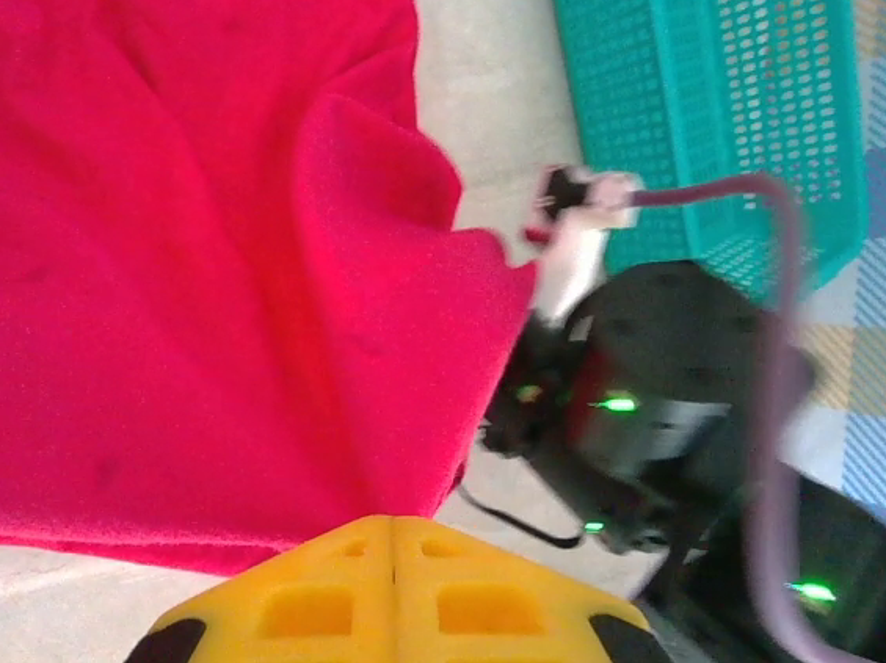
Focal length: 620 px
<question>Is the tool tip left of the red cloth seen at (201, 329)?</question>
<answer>no</answer>
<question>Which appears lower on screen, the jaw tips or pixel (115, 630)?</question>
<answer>pixel (115, 630)</answer>
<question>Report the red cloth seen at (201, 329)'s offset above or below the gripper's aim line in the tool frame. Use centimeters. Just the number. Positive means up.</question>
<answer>-7.0</answer>
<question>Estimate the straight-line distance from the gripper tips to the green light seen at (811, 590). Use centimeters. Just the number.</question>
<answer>18.1</answer>
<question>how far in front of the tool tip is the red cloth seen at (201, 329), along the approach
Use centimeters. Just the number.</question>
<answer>20.9</answer>
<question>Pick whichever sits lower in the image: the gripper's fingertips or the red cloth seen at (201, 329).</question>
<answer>the gripper's fingertips</answer>
